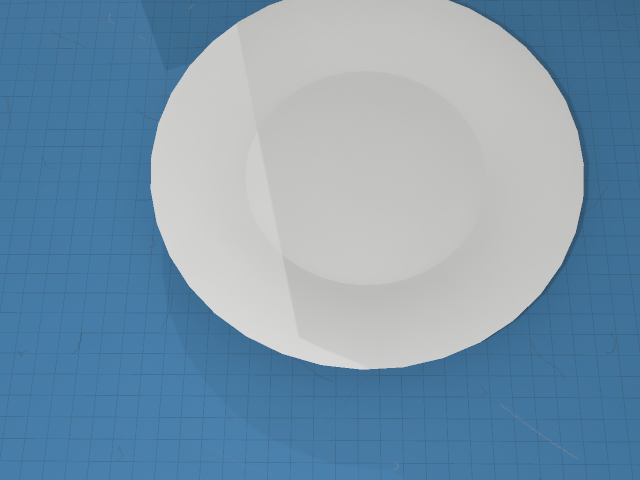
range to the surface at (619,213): 18.5 in
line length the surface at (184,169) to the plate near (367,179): 3.5 in
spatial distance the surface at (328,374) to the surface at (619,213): 6.3 in
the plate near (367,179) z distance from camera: 18.7 in
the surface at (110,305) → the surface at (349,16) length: 7.5 in
